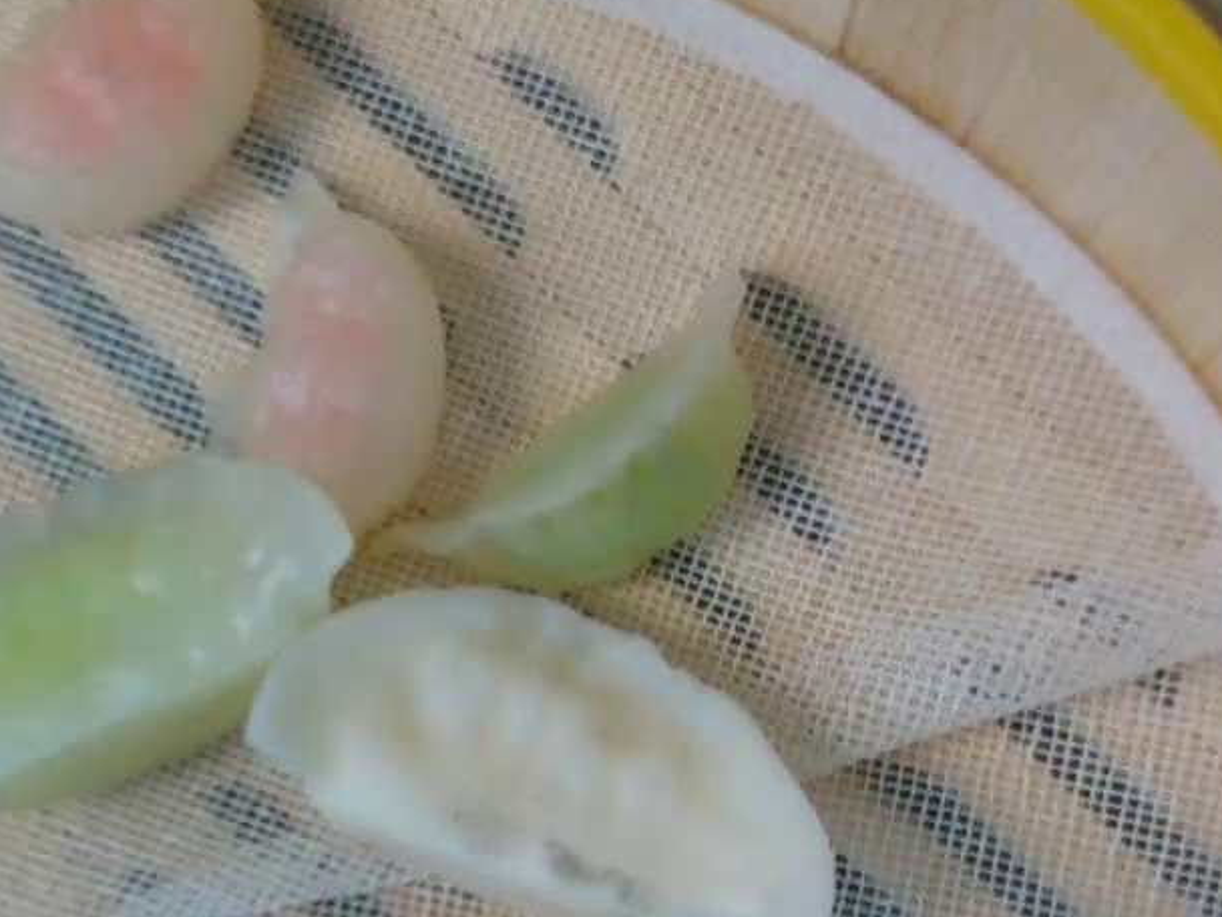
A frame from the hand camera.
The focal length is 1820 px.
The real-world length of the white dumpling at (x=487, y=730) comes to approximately 6.2 cm.
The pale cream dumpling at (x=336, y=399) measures 2.0 cm across.
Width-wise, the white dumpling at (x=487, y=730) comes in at 3.1 cm.
